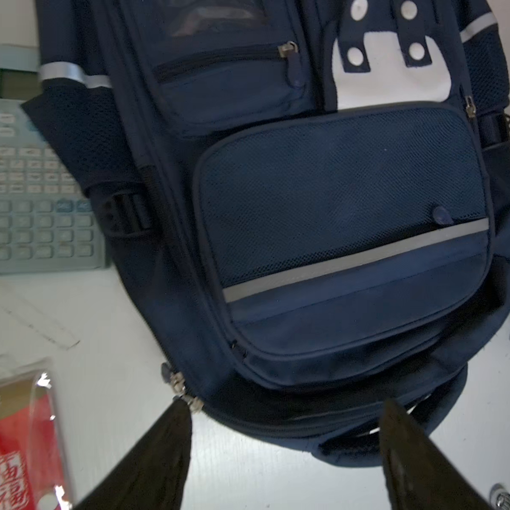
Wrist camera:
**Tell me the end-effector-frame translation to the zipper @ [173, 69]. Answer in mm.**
left: 78 mm, up: 105 mm, forward: 164 mm

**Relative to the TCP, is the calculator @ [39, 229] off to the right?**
no

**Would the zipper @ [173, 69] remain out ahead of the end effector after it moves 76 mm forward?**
yes

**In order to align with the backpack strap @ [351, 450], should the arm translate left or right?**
right

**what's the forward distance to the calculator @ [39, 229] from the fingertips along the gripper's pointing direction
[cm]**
13.9 cm

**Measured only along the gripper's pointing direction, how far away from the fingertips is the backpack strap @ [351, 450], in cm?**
6.7 cm

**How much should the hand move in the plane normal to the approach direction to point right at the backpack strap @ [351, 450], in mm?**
right: 49 mm, down: 134 mm

